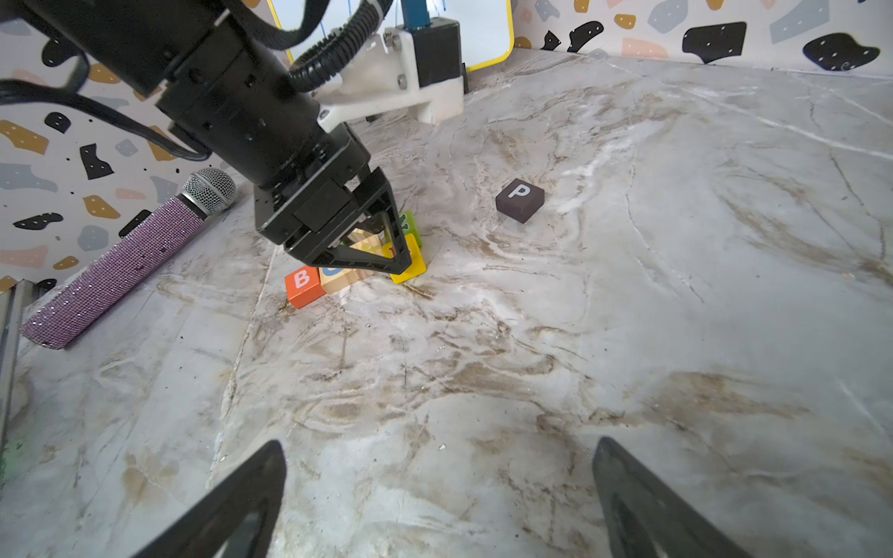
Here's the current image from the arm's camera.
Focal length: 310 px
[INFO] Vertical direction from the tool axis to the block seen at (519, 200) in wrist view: Up.
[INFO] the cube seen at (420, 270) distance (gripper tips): 0.17 meters.
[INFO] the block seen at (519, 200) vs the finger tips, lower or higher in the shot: Higher.
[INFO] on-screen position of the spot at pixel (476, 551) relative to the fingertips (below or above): Below.
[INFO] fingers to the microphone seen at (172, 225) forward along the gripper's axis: 0.28 meters.
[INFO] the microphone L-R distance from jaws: 0.31 meters left.
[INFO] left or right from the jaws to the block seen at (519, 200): Right.
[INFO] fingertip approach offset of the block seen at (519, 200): 0.20 meters.
